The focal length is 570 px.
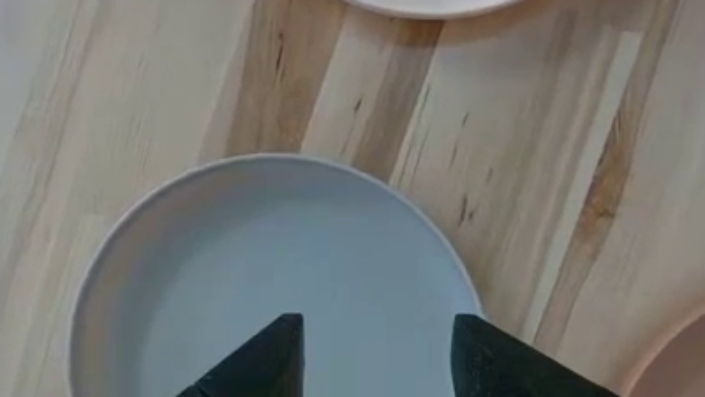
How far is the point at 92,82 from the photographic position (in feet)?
0.89

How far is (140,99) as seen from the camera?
10.66 inches

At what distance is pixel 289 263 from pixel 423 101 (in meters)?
0.10

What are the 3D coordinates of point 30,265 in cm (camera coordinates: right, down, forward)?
(-15.5, 3.2, 26.7)

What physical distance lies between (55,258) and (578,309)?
250mm

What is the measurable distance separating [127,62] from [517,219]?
19.8 centimetres

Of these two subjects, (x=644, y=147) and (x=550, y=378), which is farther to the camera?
(x=644, y=147)

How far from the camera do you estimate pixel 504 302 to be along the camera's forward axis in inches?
10.49

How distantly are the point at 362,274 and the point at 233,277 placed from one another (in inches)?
2.38

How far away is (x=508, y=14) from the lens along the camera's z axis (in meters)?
0.27

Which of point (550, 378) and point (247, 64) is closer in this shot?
point (550, 378)

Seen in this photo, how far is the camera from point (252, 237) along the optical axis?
0.870 feet

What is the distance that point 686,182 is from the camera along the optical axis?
26.9 centimetres

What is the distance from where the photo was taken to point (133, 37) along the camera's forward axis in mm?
272

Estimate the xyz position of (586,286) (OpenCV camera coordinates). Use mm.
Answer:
(109, 41, 267)

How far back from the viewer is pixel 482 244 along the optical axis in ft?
0.88

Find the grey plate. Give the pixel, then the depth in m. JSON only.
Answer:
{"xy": [238, 281], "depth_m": 0.265}
